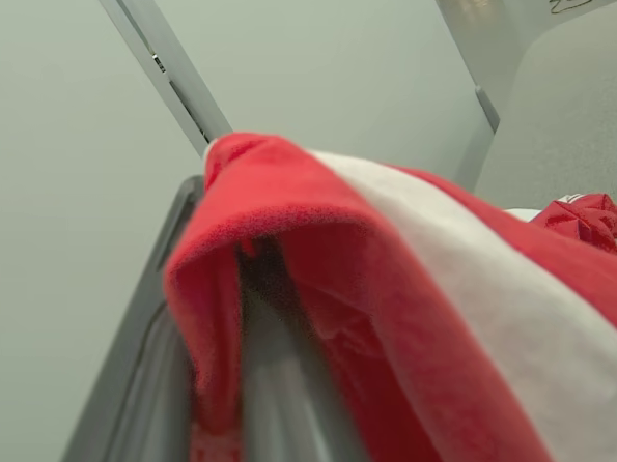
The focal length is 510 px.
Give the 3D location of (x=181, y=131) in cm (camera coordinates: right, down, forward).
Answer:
(-17.7, -14.2, 69.3)

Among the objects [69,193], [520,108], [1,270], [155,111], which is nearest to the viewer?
[1,270]

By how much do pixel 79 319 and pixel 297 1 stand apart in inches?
27.46

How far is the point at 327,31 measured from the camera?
0.98m

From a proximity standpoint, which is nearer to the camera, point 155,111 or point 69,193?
point 69,193

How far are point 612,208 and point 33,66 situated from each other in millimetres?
640

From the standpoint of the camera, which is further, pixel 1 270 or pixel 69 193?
pixel 69 193

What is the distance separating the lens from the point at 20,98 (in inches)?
19.83

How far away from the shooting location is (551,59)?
3.587ft

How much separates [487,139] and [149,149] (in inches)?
43.13

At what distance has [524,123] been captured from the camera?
924mm

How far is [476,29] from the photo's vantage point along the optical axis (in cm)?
298.1

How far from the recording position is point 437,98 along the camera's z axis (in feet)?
4.31

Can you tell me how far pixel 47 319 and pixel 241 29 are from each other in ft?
1.78

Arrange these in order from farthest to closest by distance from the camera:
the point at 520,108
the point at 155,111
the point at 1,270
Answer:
the point at 520,108 → the point at 155,111 → the point at 1,270

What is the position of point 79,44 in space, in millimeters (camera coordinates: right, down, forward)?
(-283, -234, 569)

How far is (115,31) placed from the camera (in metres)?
0.61

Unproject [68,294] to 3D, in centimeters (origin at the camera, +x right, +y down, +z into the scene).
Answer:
(-26.6, 7.5, 53.9)

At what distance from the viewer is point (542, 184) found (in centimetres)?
74.7

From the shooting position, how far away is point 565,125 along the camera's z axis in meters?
0.84

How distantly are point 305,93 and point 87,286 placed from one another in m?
0.53

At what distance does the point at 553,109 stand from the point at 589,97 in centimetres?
5.3

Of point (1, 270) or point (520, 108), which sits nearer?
point (1, 270)
